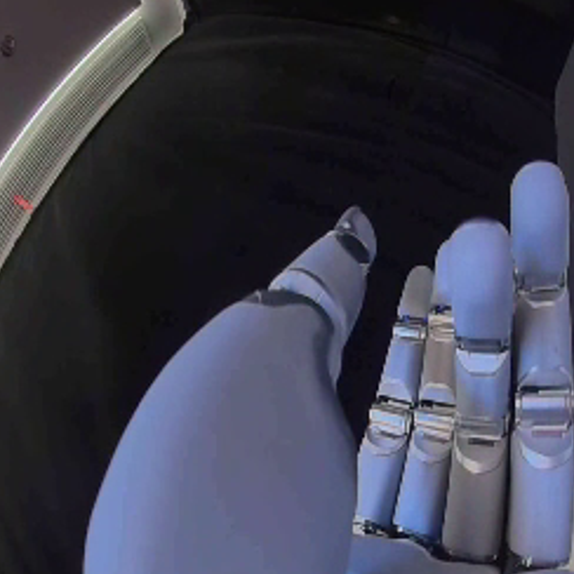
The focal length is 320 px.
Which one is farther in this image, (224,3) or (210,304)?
(224,3)

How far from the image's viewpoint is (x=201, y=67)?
119.7cm

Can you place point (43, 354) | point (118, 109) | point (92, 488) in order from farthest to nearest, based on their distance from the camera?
point (118, 109) → point (43, 354) → point (92, 488)

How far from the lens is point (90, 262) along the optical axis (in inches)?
33.97

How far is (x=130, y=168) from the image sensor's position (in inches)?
39.62

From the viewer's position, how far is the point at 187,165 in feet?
3.025

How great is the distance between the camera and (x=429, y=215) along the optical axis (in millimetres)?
662

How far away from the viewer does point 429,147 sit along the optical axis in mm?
748

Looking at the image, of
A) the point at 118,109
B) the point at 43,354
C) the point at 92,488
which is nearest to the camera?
the point at 92,488

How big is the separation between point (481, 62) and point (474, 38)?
7.5 cm

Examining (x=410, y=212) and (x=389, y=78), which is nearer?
(x=410, y=212)

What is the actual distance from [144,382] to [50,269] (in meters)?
0.577

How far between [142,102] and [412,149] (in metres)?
1.071

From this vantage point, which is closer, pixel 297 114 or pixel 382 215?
pixel 382 215

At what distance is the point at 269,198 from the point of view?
78.1 cm

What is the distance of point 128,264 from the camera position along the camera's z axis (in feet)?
2.668

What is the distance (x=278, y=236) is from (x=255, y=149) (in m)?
0.271

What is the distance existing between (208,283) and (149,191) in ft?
1.260

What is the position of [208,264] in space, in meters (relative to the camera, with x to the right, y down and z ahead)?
(-0.183, -0.044, 0.740)

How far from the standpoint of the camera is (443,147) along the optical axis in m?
0.740

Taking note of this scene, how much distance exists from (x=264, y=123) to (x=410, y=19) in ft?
2.087

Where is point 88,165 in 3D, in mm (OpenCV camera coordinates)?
(-774, -394, 1111)

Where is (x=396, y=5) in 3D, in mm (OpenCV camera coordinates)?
(361, -833, 974)
